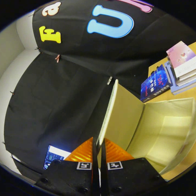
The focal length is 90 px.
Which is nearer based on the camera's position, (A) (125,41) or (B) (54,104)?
(A) (125,41)

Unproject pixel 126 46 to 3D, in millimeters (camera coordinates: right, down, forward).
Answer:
(226, -482, 576)

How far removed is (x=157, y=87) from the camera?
0.410 meters

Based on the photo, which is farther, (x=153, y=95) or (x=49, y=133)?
(x=49, y=133)

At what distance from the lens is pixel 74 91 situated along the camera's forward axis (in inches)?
35.75

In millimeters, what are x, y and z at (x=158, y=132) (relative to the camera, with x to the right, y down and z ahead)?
(271, 172, 303)

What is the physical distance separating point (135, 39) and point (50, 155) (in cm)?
138.8

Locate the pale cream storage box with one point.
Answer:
[191,125]

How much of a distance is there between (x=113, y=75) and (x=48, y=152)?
1.177 meters

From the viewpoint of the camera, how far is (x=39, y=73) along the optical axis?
35.95 inches

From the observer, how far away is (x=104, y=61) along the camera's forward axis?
87.4 cm

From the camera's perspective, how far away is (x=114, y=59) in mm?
794

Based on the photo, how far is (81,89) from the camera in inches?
36.23

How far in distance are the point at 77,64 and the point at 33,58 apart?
0.802 metres

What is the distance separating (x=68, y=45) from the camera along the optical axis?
759 mm

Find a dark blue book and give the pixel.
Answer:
[155, 82]

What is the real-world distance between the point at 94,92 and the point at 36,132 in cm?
82.8

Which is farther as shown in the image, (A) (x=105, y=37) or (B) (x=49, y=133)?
(B) (x=49, y=133)

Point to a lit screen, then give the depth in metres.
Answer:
(53, 156), 0.625 metres

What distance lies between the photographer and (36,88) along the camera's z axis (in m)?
0.863
